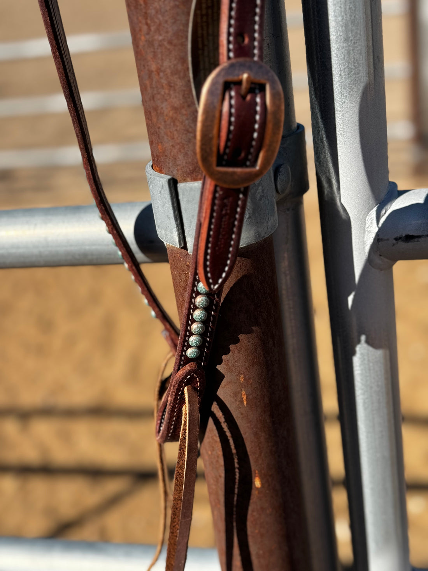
Is the copper buckle nearer than 600 mm to the camera or not? True or false?

true

Distance of point (341, 13) from the lens (millimeters)? Just the number.

481

How far from the camera would you say point (182, 397) is (millimeters)? Just the number.

520

What's the camera's distance to point (245, 364) (millimeters)? Just the number.

515

What distance separates point (368, 25) from the camera (millimeters)? Just the number.

487

Could you work out the distance between point (341, 13) and the copper buckle at (213, 120) (millimeters)? Just the number.

111

